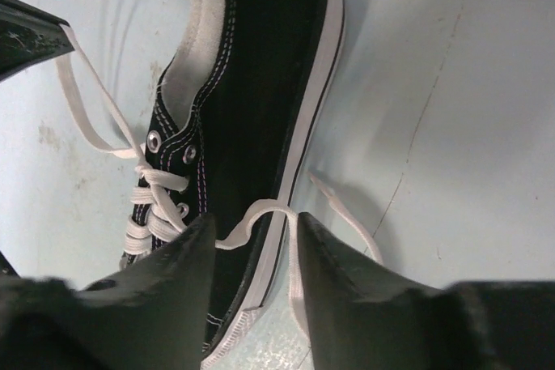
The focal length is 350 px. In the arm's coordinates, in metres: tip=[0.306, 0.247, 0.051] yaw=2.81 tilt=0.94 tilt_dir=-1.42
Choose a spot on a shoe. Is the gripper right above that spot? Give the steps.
Shoe: pixel (247, 76)
Going straight down, the gripper lands at: (273, 211)
Gap right in the image: about -0.005 m
Gap up in the image: about 0.060 m
Image right, in the arm's axes = (cos(yaw), sin(yaw)) = (cos(2.81), sin(2.81)) = (-0.946, 0.326)
Image up, in the arm's axes = (-sin(yaw), cos(yaw)) = (-0.326, -0.946)
Move = gap right * image right + gap up * image up = -0.005 * (-0.946, 0.326) + 0.060 * (-0.326, -0.946) = (-0.015, -0.058) m
Goal = tip + move = (0.306, 0.247) + (-0.015, -0.058) = (0.291, 0.189) m
Distance to move = sqrt((-0.015)^2 + (-0.058)^2) = 0.060 m
Lined up (within 0.02 m)? 0.060 >= 0.02, so no
